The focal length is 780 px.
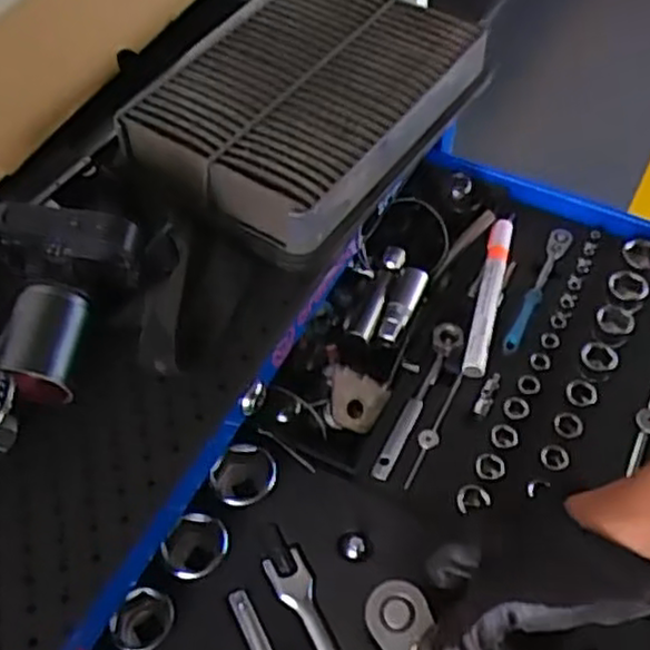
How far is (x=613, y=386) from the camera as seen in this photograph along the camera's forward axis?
51.7 cm

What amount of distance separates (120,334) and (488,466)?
24.1cm

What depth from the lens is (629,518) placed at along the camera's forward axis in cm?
34.0

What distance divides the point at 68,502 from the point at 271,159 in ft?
0.752

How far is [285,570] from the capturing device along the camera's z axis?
1.508 feet

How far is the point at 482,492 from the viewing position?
0.471 meters

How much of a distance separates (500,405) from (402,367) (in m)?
0.071

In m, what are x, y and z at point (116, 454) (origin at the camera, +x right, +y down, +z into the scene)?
(-0.112, 0.070, 0.419)

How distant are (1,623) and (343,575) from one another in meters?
0.186

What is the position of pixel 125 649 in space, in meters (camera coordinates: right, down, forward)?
(-0.108, 0.176, 0.422)

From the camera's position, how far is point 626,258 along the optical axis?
1.902ft

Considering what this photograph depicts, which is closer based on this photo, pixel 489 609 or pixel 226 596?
pixel 489 609

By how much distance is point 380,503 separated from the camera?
483mm

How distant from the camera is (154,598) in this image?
440 mm

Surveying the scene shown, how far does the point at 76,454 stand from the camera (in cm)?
41.8

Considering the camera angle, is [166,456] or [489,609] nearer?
[489,609]

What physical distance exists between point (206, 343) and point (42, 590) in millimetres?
153

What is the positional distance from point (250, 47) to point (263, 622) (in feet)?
1.243

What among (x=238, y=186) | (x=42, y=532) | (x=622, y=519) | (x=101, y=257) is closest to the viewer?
(x=622, y=519)

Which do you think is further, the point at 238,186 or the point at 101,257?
the point at 238,186

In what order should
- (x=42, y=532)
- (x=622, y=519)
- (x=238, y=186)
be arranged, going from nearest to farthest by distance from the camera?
(x=622, y=519) < (x=42, y=532) < (x=238, y=186)

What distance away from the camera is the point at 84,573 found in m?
0.378

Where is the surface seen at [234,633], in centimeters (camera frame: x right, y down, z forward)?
(-5.1, 17.4, 43.7)
